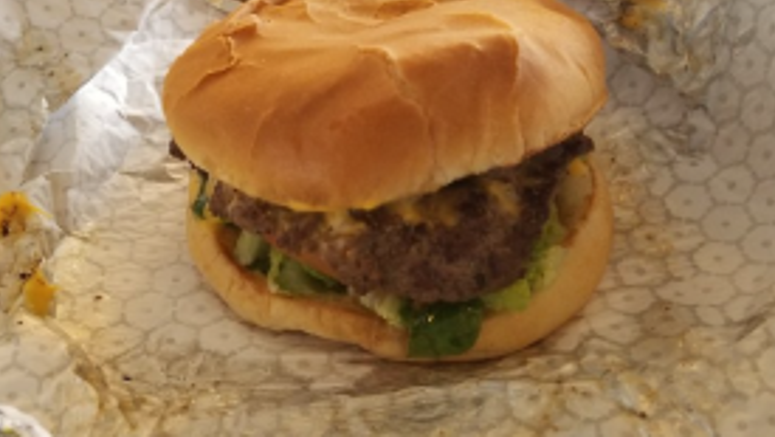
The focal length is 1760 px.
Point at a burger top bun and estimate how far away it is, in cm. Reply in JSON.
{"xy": [379, 88], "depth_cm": 47.3}
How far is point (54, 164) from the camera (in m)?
0.551
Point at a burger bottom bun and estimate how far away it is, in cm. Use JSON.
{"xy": [395, 342], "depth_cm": 48.7}
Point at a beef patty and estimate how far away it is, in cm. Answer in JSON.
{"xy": [426, 246], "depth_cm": 48.2}
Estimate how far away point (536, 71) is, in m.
0.488
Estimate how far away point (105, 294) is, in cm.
51.8
